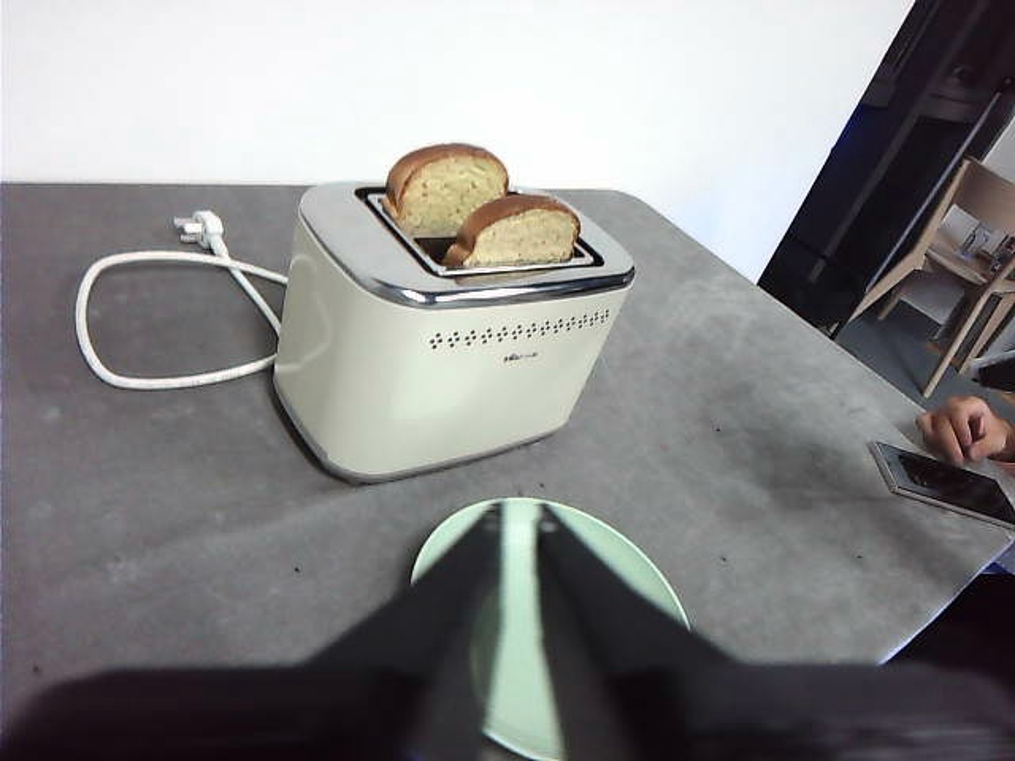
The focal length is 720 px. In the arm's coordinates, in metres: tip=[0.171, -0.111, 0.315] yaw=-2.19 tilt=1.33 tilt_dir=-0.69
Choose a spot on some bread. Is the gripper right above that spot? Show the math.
Bread: pixel (514, 237)
Where the gripper would land: below the image
Error right in the image ≈ 0.024 m
Error up in the image ≈ 0.370 m
Image right, in the arm's axes = (cos(yaw), sin(yaw)) = (cos(-2.19), sin(-2.19)) = (-0.580, -0.814)
Image up, in the arm's axes = (-sin(yaw), cos(yaw)) = (0.814, -0.580)
Move = error right * image right + error up * image up = 0.024 * (-0.580, -0.814) + 0.370 * (0.814, -0.580) = (0.287, -0.234) m
New position = tip + move = (0.171, -0.111) + (0.287, -0.234) = (0.458, -0.345) m
Length of the move = sqrt(0.287^2 + (-0.234)^2) = 0.370 m
Lined up (within 0.02 m)? 0.370 >= 0.02, so no
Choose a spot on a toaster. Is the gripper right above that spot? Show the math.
Toaster: pixel (444, 341)
Where the gripper would land: below the image
Error right in the image ≈ -0.005 m
Error up in the image ≈ 0.315 m
Image right, in the arm's axes = (cos(yaw), sin(yaw)) = (cos(-2.19), sin(-2.19)) = (-0.580, -0.814)
Image up, in the arm's axes = (-sin(yaw), cos(yaw)) = (0.814, -0.580)
Move = error right * image right + error up * image up = -0.005 * (-0.580, -0.814) + 0.315 * (0.814, -0.580) = (0.259, -0.179) m
New position = tip + move = (0.171, -0.111) + (0.259, -0.179) = (0.430, -0.290) m
Length of the move = sqrt(0.259^2 + (-0.179)^2) = 0.315 m
Lined up (within 0.02 m)? 0.315 >= 0.02, so no
